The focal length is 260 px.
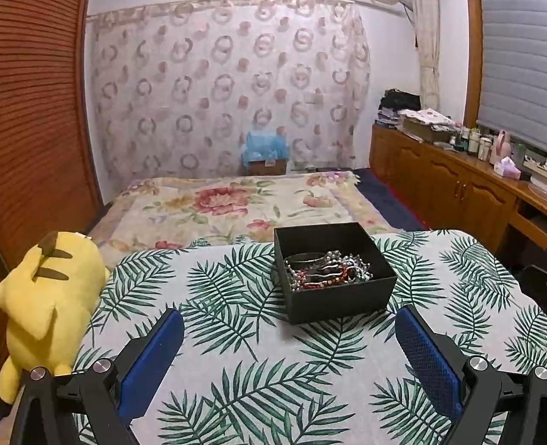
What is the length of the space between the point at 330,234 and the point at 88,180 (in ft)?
3.99

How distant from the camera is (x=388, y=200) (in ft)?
4.09

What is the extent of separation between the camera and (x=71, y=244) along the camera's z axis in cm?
53.3

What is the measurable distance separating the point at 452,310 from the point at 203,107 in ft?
6.83

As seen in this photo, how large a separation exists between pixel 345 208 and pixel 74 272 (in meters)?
1.08

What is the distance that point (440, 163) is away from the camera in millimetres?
1439

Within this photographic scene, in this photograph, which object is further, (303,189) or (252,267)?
(303,189)

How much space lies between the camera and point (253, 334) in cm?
28.1

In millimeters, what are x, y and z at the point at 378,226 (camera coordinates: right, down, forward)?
(436, 15, 1035)

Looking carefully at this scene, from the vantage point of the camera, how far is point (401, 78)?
1961mm

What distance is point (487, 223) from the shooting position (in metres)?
1.09

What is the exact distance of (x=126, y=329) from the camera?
275 millimetres

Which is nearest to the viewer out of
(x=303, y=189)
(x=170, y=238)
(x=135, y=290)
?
(x=135, y=290)

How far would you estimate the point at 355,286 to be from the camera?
27.0cm

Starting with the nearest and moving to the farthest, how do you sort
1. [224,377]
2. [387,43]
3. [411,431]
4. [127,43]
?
1. [411,431]
2. [224,377]
3. [127,43]
4. [387,43]

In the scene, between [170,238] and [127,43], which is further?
[127,43]

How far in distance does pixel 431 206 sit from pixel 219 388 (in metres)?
1.78

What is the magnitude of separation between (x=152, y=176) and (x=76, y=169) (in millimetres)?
1160

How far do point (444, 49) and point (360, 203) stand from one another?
1702mm

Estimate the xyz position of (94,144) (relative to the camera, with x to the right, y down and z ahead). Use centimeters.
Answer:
(-151.6, -66.9, 177.6)

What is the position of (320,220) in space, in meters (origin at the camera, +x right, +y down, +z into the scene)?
(0.195, -0.009, 1.087)

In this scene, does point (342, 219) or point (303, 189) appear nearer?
point (342, 219)

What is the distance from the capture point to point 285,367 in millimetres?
242
